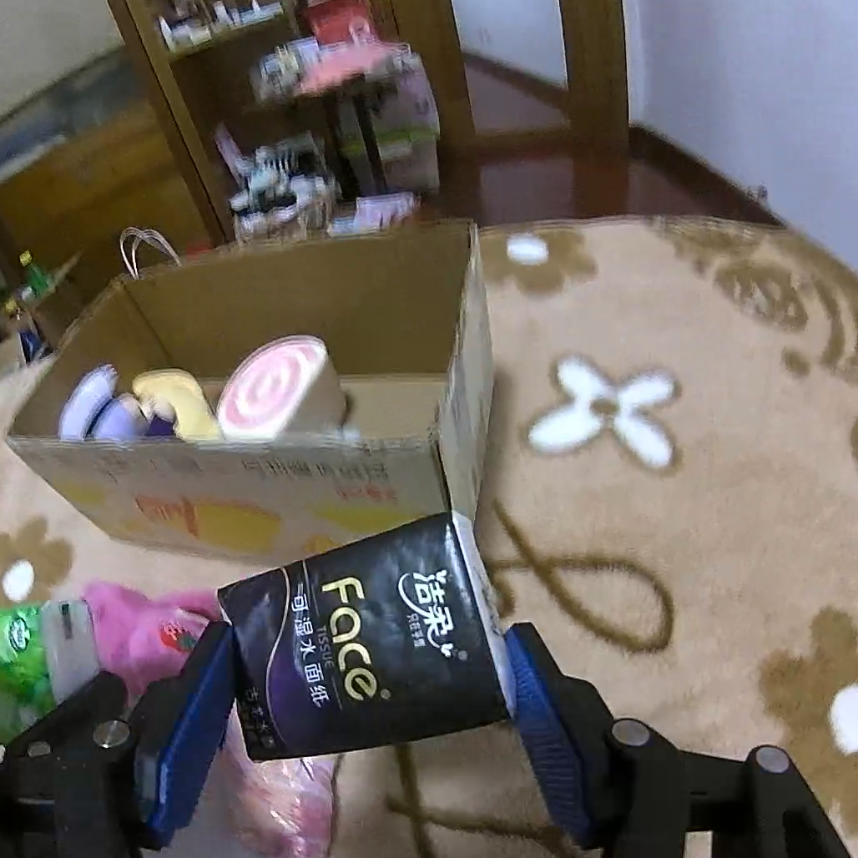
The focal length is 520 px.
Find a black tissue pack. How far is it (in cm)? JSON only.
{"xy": [375, 640], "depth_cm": 10.4}
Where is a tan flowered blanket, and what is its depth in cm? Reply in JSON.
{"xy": [746, 512], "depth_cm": 21.6}
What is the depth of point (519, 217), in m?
1.307
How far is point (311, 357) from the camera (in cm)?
28.2
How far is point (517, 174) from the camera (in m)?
1.476
